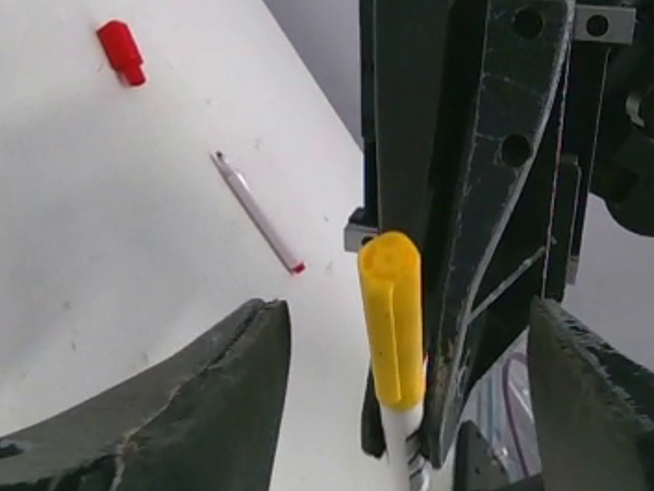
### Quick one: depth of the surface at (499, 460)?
about 23.1 in

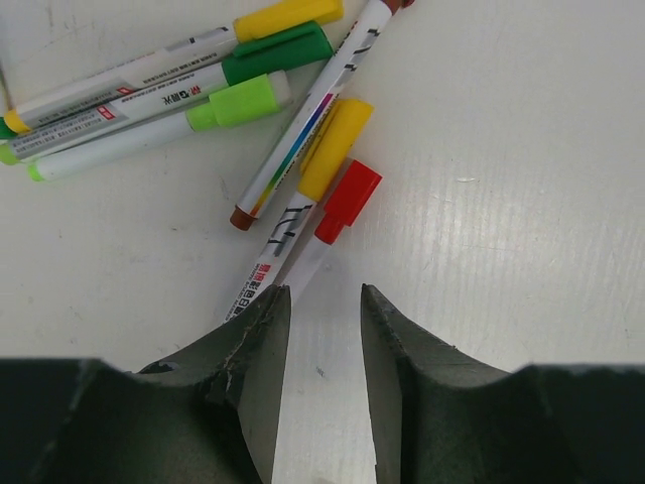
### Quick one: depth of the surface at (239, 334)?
about 3.7 in

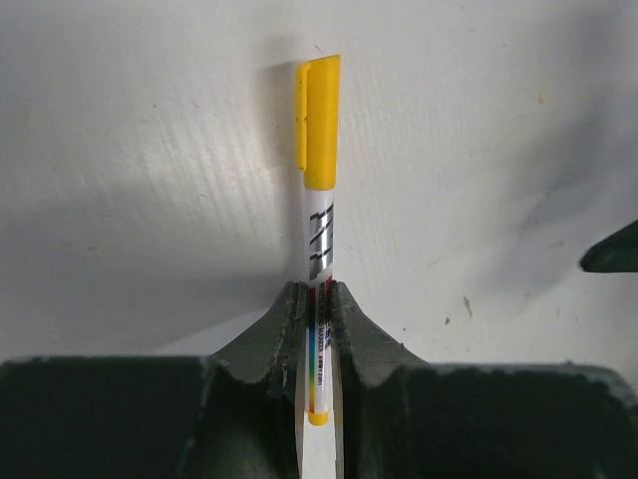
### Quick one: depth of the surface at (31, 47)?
about 3.9 in

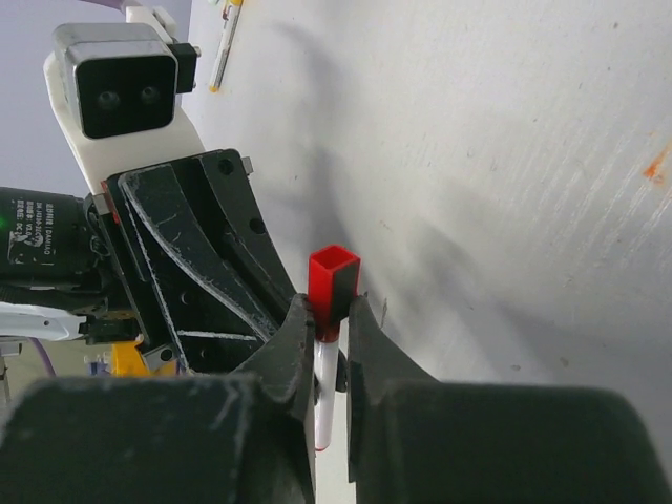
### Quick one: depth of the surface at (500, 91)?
about 5.4 in

